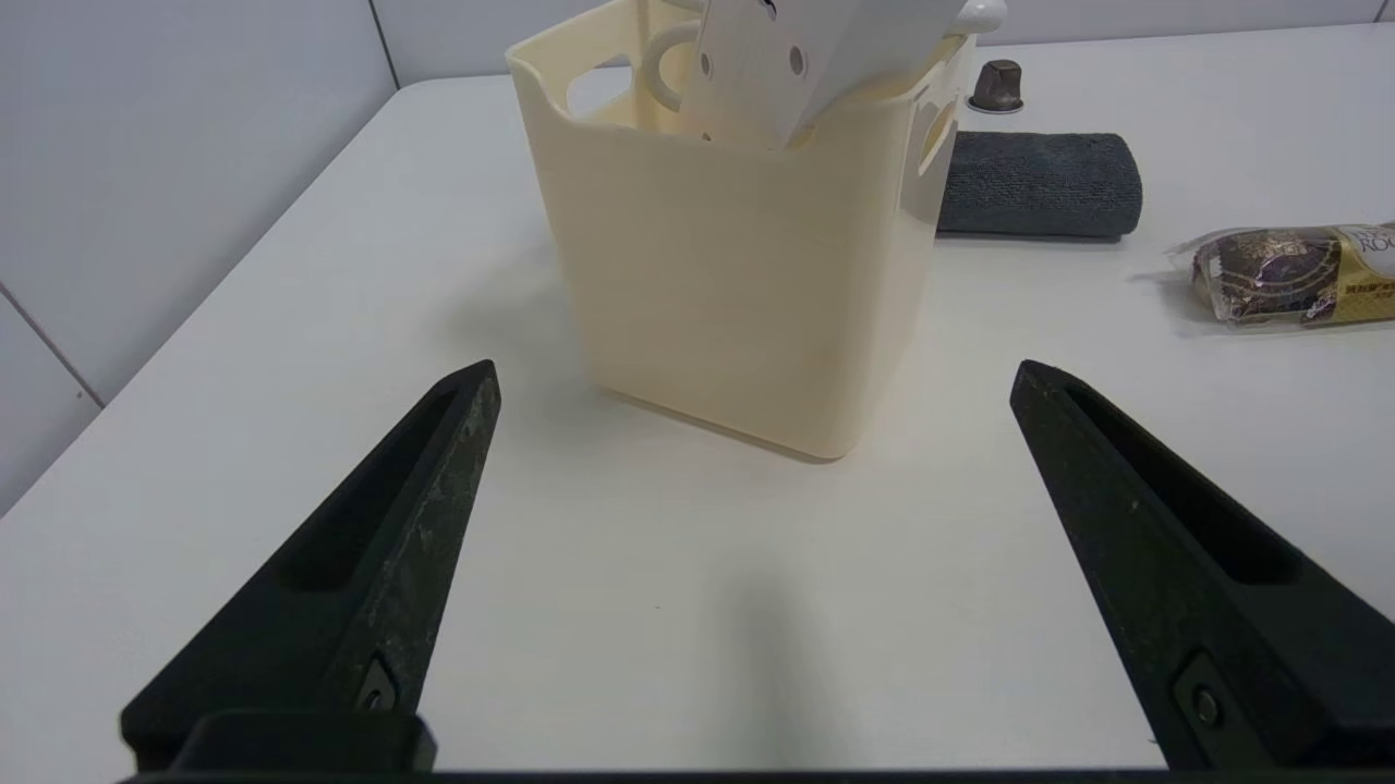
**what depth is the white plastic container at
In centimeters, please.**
22.0 centimeters

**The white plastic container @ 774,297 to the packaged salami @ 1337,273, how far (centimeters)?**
22.9 centimeters

